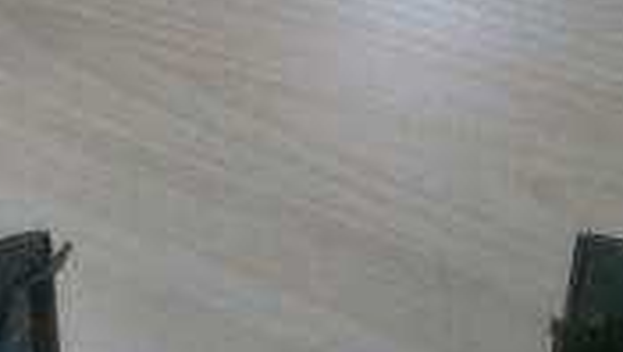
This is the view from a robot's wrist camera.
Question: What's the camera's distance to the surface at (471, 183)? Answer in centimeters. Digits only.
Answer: 18.9

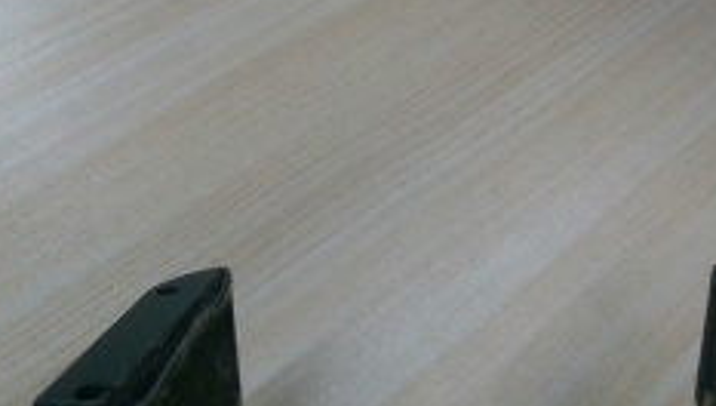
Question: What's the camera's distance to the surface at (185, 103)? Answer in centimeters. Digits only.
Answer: 15.3

